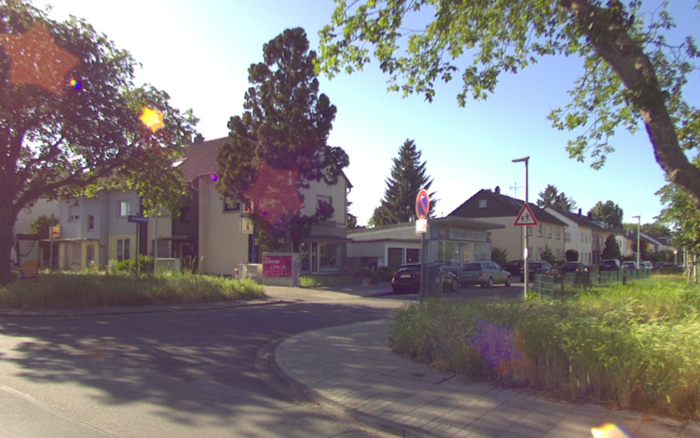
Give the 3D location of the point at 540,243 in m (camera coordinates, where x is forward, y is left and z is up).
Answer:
(67.63, -22.94, -2.88)

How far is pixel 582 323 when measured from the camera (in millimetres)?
7072

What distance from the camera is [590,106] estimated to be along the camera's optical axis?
960cm

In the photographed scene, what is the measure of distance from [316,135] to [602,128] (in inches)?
756

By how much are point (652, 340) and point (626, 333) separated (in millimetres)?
620

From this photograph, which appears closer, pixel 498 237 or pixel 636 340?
pixel 636 340

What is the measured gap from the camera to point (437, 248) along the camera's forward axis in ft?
141

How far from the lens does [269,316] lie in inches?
558

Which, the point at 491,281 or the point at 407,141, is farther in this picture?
the point at 407,141

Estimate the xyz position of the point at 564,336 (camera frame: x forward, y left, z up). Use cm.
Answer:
(639, -244, -131)

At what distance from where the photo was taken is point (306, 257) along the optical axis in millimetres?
36202

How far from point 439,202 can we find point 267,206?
31.4 metres

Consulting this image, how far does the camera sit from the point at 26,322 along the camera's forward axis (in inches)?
518

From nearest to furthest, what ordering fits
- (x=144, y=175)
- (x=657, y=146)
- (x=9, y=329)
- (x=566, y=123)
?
(x=657, y=146) < (x=566, y=123) < (x=9, y=329) < (x=144, y=175)

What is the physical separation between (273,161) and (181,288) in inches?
400

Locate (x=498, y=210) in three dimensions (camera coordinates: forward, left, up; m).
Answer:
(63.17, -16.62, 0.87)

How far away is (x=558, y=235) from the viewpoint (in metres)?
74.8

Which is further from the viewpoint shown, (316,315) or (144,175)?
(144,175)

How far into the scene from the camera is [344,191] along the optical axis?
39.6 metres

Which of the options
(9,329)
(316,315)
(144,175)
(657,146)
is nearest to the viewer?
(657,146)

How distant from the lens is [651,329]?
613 centimetres

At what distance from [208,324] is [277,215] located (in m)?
15.5

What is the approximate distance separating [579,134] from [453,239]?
116 ft
